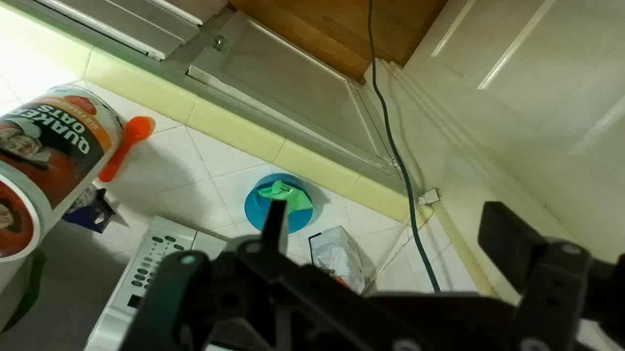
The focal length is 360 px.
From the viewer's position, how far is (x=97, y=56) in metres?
0.52

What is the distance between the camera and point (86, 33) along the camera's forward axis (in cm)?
52.2

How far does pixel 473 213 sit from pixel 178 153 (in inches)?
20.19

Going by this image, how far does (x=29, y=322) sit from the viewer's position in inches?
31.05

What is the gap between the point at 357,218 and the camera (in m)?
0.71

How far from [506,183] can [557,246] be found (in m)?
0.51

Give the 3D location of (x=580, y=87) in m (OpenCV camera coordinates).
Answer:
(0.381, -0.130, 0.516)

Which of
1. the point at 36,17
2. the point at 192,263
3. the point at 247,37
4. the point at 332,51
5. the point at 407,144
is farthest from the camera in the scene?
the point at 332,51

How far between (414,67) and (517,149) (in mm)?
681

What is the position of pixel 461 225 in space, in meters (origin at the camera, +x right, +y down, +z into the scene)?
(0.258, 0.087, 0.634)

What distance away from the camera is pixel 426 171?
80.9 centimetres

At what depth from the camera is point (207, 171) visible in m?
0.63

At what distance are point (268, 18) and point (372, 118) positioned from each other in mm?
748

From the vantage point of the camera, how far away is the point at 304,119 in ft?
2.30

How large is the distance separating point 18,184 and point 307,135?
1.401ft

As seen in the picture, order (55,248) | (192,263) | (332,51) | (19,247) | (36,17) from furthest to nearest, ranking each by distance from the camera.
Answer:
(332,51) → (55,248) → (36,17) → (19,247) → (192,263)

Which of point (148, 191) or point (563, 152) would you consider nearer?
point (563, 152)

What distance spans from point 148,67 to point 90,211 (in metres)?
0.27

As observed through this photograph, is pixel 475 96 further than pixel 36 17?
Yes

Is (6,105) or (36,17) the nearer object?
(36,17)

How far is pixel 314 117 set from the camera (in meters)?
0.78

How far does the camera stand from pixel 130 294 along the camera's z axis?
19.97 inches

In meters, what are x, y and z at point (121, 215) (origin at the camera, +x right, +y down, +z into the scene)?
(-0.361, 0.072, 0.668)
